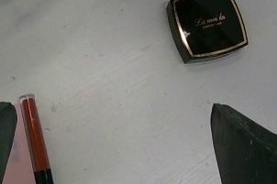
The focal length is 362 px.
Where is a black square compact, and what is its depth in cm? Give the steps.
Position in the image: (206, 21)
Endpoints: (171, 34), (241, 13)
Span in the image = sqrt((241 - 171)^2 + (34 - 13)^2) = 73 px
True span ≈ 7.1 cm
Distance = focal length * true span / span in the image = 362 * 7.1 / 73 = 35.2 cm
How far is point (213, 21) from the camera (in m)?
0.34
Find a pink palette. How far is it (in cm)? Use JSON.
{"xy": [17, 169], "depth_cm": 30.0}
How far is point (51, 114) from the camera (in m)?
0.32
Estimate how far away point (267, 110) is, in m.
0.35
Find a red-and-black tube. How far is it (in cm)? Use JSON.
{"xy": [37, 155], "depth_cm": 30.2}
